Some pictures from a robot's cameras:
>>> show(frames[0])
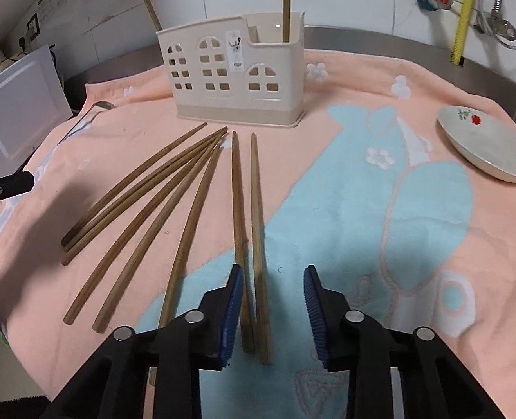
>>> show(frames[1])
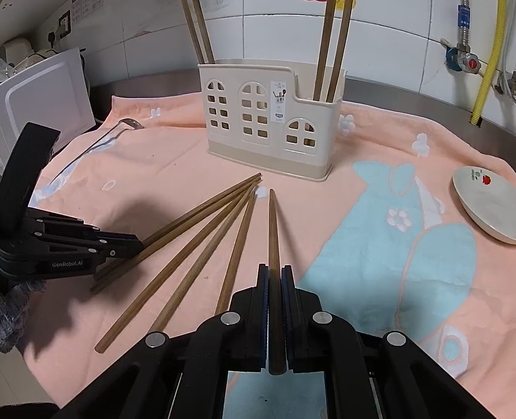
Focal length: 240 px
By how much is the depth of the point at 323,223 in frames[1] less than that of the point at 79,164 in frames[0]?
4.6 cm
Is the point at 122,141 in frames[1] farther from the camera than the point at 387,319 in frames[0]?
Yes
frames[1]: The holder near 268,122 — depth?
28.4 cm
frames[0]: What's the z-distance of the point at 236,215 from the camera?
19.3 cm
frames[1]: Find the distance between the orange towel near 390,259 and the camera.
20.9 cm
